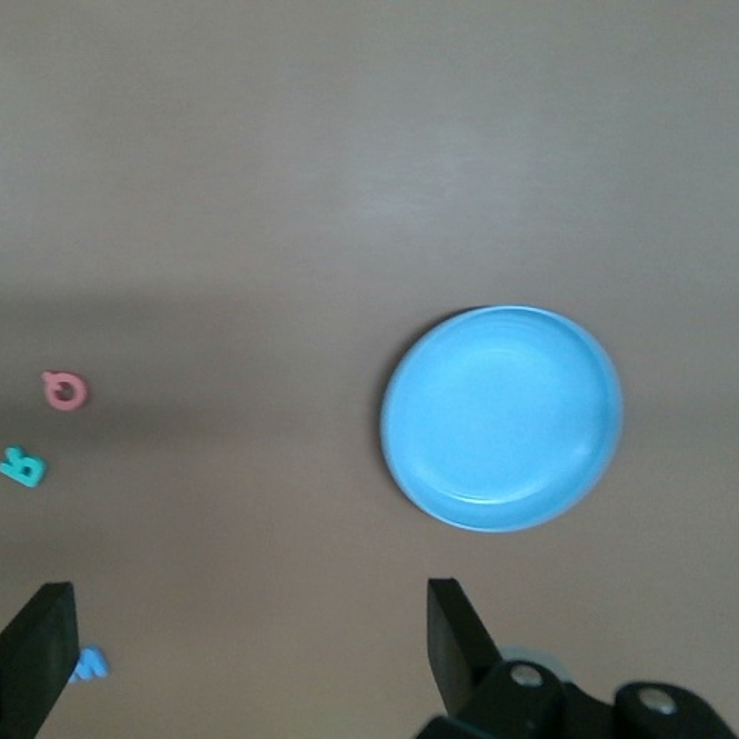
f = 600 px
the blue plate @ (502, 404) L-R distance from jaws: 19 centimeters to the right
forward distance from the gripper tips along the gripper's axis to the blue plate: 35 centimeters
